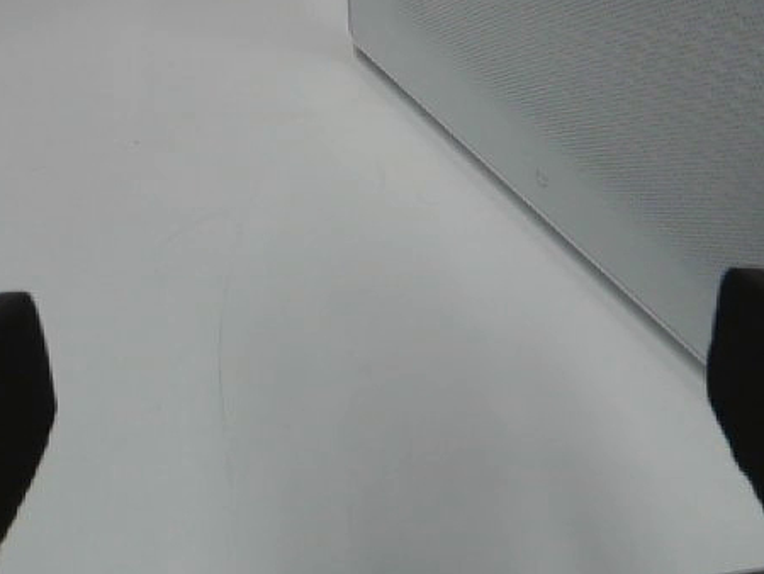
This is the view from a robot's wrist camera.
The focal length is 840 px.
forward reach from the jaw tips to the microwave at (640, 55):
0.222 m
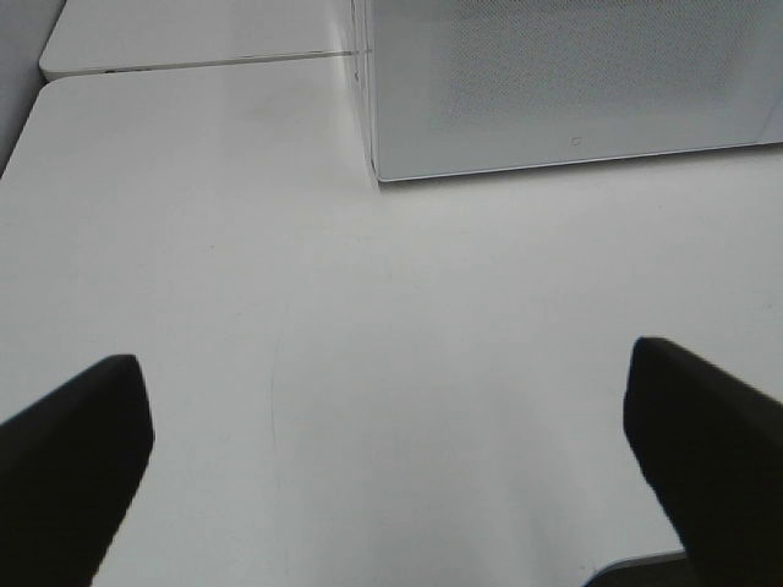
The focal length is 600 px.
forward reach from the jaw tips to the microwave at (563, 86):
0.396 m
